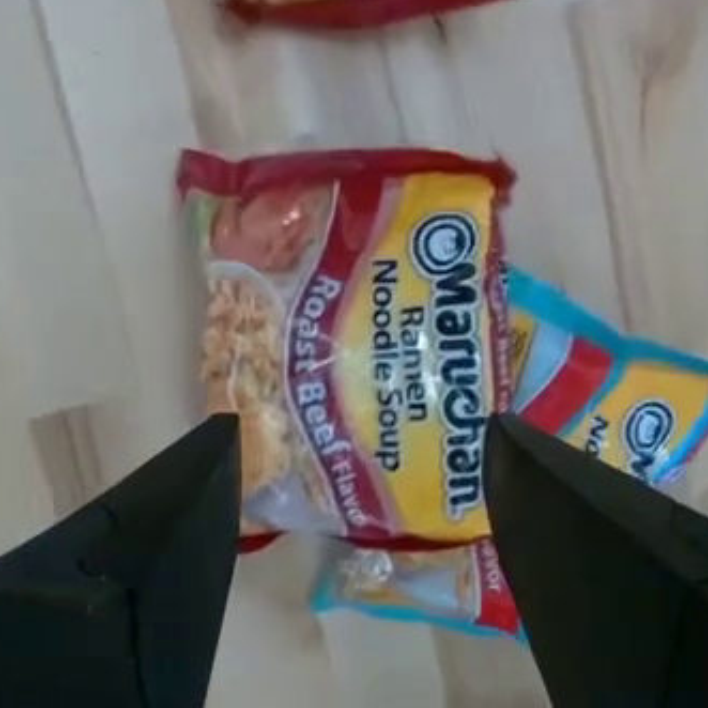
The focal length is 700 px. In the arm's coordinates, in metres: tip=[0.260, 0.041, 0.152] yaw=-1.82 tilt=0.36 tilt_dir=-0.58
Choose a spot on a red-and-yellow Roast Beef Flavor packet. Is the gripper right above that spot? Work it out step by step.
Red-and-yellow Roast Beef Flavor packet: pixel (345, 356)
Spot straight below the gripper: (286, 376)
Offset right in the picture ≈ 0.019 m
Offset up in the picture ≈ 0.007 m
Picture right, in the arm's axes = (cos(yaw), sin(yaw)) = (cos(-1.82), sin(-1.82)) = (-0.247, -0.969)
Picture up, in the arm's axes = (-sin(yaw), cos(yaw)) = (0.969, -0.247)
Move = offset right × picture right + offset up × picture up = 0.019 × (-0.247, -0.969) + 0.007 × (0.969, -0.247) = (0.002, -0.020) m
Target = tip + move = (0.260, 0.041) + (0.002, -0.020) = (0.262, 0.021) m
Length of the move = √(0.002² + (-0.020)²) = 0.02010 m
Lined up (within 0.02 m)? 0.02010 ≥ 0.02, so no
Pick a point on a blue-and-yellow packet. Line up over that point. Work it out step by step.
Blue-and-yellow packet: pixel (636, 401)
Spot straight below the gripper: (286, 376)
Offset right in the picture ≈ 0.129 m
Offset up in the picture ≈ -0.011 m
Picture right, in the arm's axes = (cos(yaw), sin(yaw)) = (cos(-1.82), sin(-1.82)) = (-0.247, -0.969)
Picture up, in the arm's axes = (-sin(yaw), cos(yaw)) = (0.969, -0.247)
Move = offset right × picture right + offset up × picture up = 0.129 × (-0.247, -0.969) + (-0.011) × (0.969, -0.247) = (-0.043, -0.122) m
Target = tip + move = (0.260, 0.041) + (-0.043, -0.122) = (0.217, -0.081) m
Length of the move = √((-0.043)² + (-0.122)²) = 0.129 m
Already lined up (within 0.02 m)? 0.129 ≥ 0.02, so no
